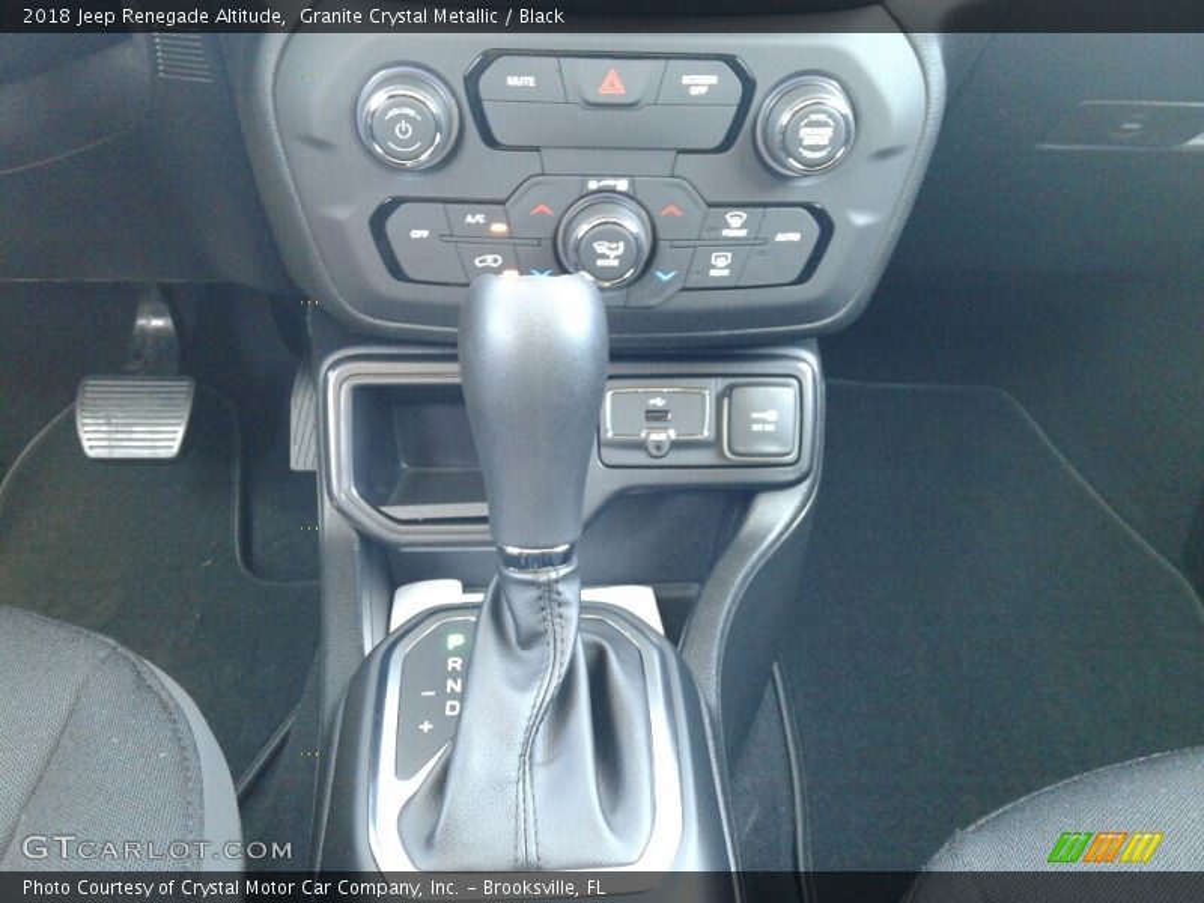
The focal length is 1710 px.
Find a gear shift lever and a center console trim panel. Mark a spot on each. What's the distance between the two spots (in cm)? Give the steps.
Gear shift lever: pixel (530, 638), depth ≈ 62.6 cm
Center console trim panel: pixel (599, 473), depth ≈ 83.3 cm
Offset across the image ≈ 6.3 cm
Depth offset = 83.3 - 62.6 = 20.7 cm
Distance = √(offset across the image² + depth offset²) = √(6.3² + 20.7²) = 21.6 cm
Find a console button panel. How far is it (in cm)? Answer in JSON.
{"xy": [610, 100], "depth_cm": 70.2}
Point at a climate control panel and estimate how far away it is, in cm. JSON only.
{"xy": [599, 170], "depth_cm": 72.5}
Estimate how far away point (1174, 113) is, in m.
0.831
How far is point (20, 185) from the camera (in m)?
0.896
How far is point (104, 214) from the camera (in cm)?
91.7
